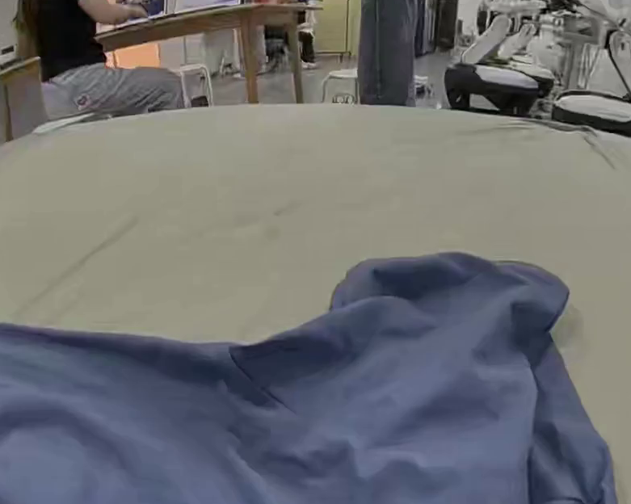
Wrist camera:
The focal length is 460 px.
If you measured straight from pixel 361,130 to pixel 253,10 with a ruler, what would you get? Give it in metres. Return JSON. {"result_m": 1.248}
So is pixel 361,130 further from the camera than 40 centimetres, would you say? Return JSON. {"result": true}
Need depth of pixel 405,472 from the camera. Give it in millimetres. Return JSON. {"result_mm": 150}
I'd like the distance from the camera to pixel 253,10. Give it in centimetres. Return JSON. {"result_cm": 166.1}
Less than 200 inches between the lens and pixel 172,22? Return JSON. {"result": true}
